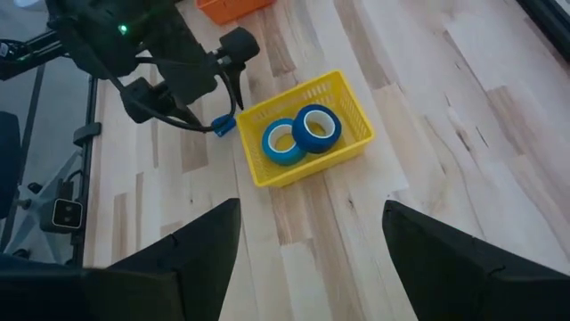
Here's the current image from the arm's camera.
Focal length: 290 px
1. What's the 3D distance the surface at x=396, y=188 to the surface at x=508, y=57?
I get 230 millimeters.
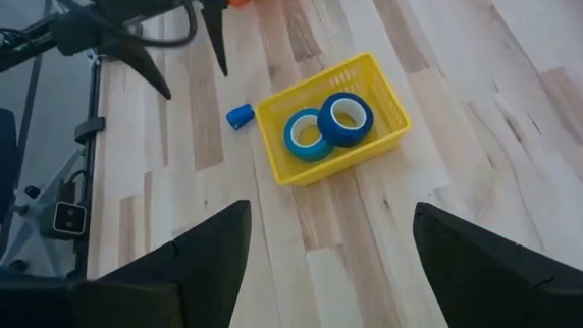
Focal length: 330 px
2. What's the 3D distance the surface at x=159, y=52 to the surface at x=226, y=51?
I get 143 millimeters.
